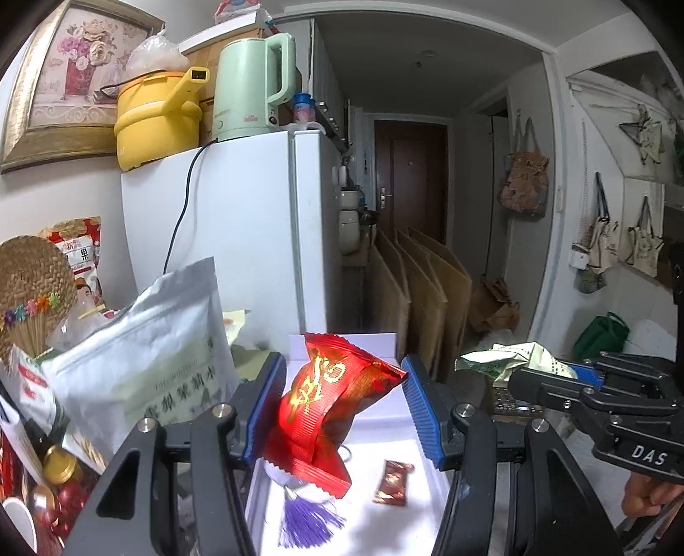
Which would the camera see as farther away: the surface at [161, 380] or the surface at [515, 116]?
the surface at [515, 116]
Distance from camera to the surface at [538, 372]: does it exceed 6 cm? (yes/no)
yes
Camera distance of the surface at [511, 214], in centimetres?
about 163.1 cm
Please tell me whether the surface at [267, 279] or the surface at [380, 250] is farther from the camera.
the surface at [380, 250]
